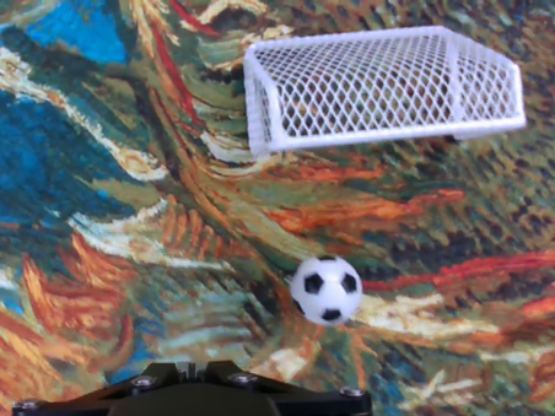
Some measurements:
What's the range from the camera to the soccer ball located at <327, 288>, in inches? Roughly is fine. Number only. 11
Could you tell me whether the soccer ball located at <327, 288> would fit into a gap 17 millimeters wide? Nope
